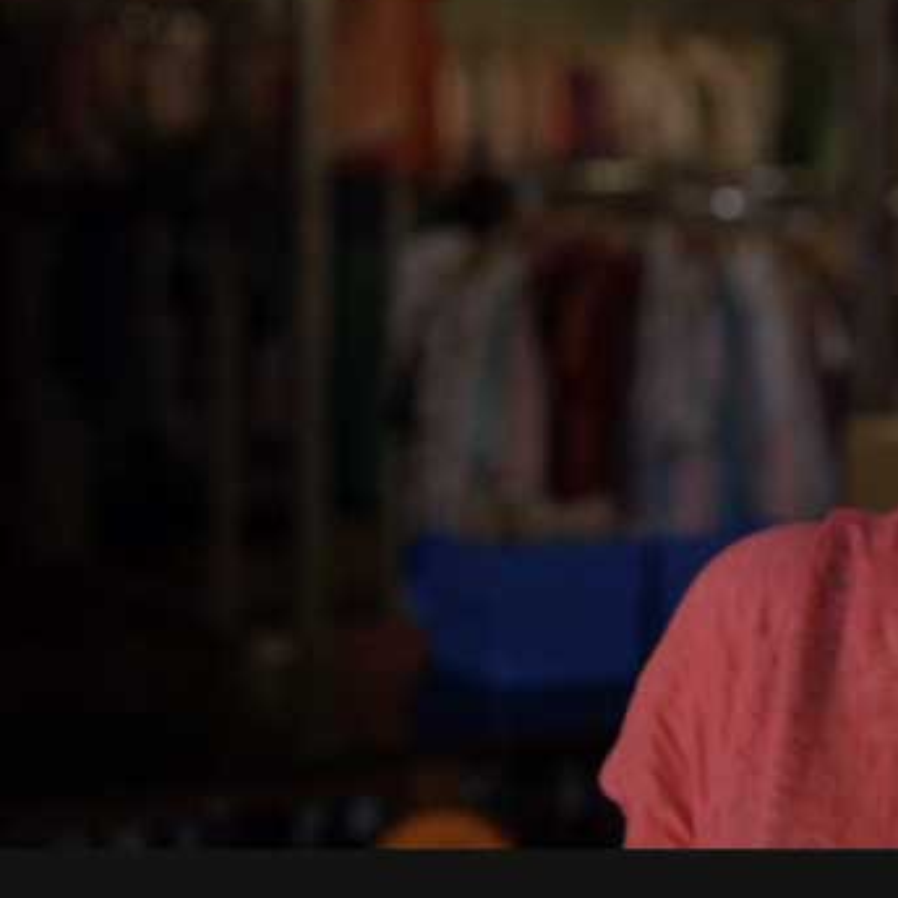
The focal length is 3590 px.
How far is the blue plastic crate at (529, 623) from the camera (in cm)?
317.4
